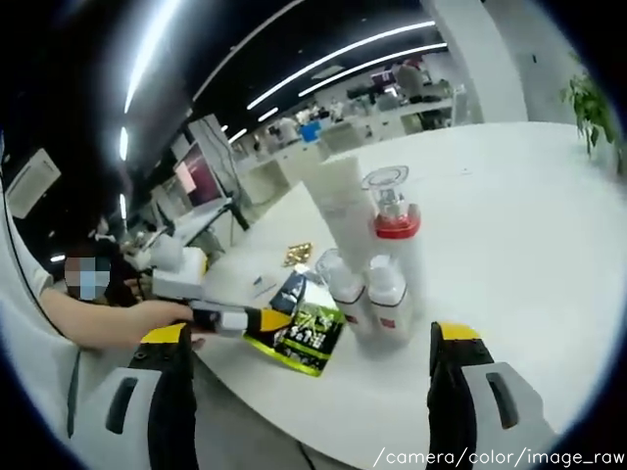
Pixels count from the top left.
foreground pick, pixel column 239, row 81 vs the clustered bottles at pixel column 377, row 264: The clustered bottles at pixel column 377, row 264
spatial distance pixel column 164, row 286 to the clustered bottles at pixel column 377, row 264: 227 mm
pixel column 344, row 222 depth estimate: 193 mm
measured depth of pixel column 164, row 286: 195 mm
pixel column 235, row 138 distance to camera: 4425 mm
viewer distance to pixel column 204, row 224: 622 mm
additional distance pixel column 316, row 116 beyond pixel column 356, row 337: 4175 mm
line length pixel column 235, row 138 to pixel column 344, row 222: 5176 mm
